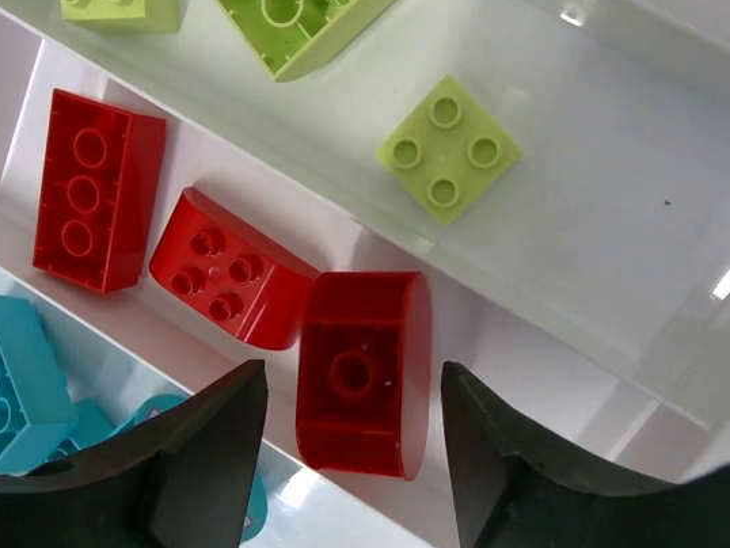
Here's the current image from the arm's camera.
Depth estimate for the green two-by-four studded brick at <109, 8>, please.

Approximately 16.9 cm.

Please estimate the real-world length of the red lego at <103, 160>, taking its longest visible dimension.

Approximately 6.2 cm.

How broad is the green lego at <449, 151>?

Approximately 3.1 cm.

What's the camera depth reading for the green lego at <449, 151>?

Approximately 15.5 cm.

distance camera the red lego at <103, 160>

Approximately 17.5 cm.

